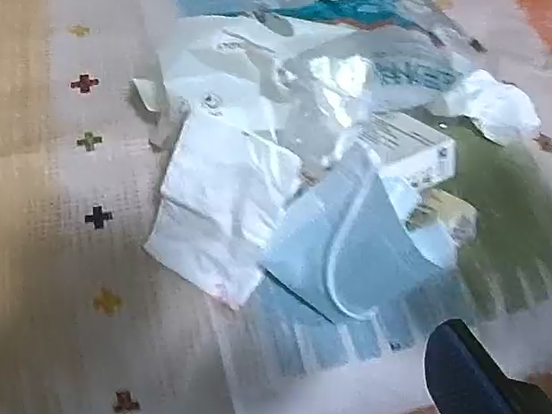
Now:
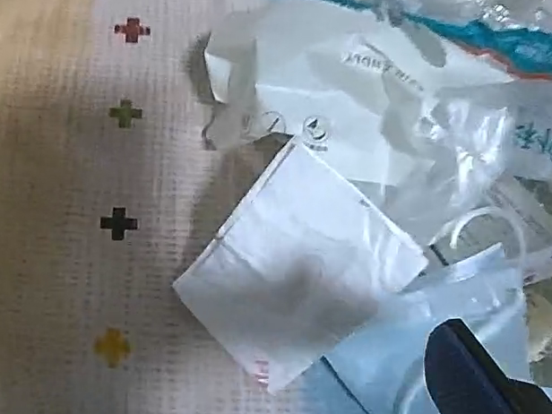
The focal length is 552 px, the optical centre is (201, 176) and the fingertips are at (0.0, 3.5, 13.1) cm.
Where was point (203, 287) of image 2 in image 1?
[165, 240]
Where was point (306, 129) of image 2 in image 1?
[203, 103]
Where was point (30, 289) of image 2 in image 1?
[37, 276]
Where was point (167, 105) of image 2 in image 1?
[119, 129]
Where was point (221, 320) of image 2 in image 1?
[184, 261]
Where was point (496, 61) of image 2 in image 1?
[342, 23]
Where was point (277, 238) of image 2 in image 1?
[201, 179]
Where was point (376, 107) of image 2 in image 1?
[252, 77]
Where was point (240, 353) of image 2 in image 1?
[204, 283]
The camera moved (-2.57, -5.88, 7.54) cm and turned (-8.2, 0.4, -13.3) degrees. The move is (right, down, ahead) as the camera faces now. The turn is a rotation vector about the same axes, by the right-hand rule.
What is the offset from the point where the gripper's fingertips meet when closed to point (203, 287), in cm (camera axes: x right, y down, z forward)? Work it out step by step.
In image 1: (165, 240)
Lens distortion: small
With the camera's turn undone = (165, 240) rotated by (8.2, -0.4, 13.3) degrees = (157, 151)
Shift in y = 151 - 287 = -136 px
Pixels from centre = 151 - 176 = -25 px
Depth = (focal length * move down - pixels from centre * move ahead) / shift = (552 * (-5.88) - (-25) * 7.54) / (-136) = (-3245.76 - (-188.5)) / (-136) = -3057.26 / (-136) = 22.5 cm
Right of the camera = (x - centre x) * depth / focal length = (203 - 201) * 22.5 / 552 = 0.1 cm
Down from the camera = (y - centre y) * depth / focal length = (287 - 176) * 22.5 / 552 = 4.5 cm
From the fingertips = (right, down, depth) - fingertips = (0.1, 4.5, 22.5) - (0.0, 3.5, 13.1) = (0.1, 1.0, 9.4) cm
Between the fingers? no
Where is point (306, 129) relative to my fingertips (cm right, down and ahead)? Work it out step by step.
In image 1: (203, 103)
Lens distortion: small
With the camera's turn undone = (203, 103) rotated by (8.2, -0.4, 13.3) degrees = (226, 23)
Shift in y = 23 - 129 = -106 px
Pixels from centre = 23 - 176 = -153 px
Depth = (focal length * move down - pixels from centre * move ahead) / shift = (552 * (-5.88) - (-153) * 7.54) / (-106) = (-3245.76 - (-1153.62)) / (-106) = -2092.14 / (-106) = 19.7 cm
Right of the camera = (x - centre x) * depth / focal length = (306 - 201) * 19.7 / 552 = 3.7 cm
Down from the camera = (y - centre y) * depth / focal length = (129 - 176) * 19.7 / 552 = -1.7 cm
From the fingertips = (right, down, depth) - fingertips = (3.7, -1.7, 19.7) - (0.0, 3.5, 13.1) = (3.7, -5.2, 6.6) cm
Between the fingers? no
